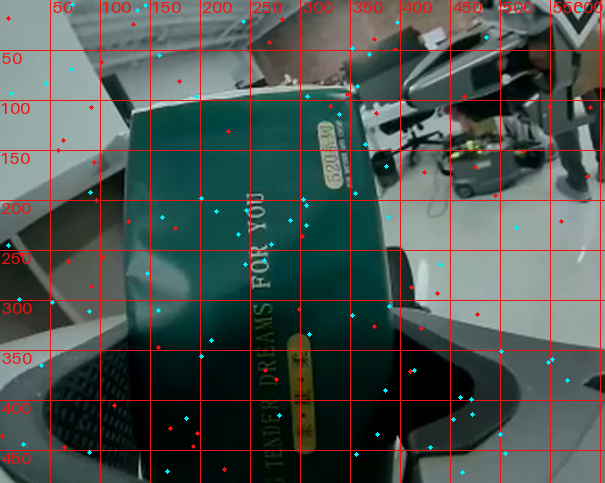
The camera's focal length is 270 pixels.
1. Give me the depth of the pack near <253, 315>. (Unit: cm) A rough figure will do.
Roughly 9 centimetres
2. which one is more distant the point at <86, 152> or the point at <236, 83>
The point at <236, 83>
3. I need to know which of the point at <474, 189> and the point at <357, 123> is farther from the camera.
The point at <474, 189>
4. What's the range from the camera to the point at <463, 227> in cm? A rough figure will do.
Roughly 179 centimetres
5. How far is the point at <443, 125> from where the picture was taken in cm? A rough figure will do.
Roughly 300 centimetres
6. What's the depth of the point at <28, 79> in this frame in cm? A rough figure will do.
Roughly 34 centimetres
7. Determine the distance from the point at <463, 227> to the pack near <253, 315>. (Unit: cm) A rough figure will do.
Roughly 202 centimetres
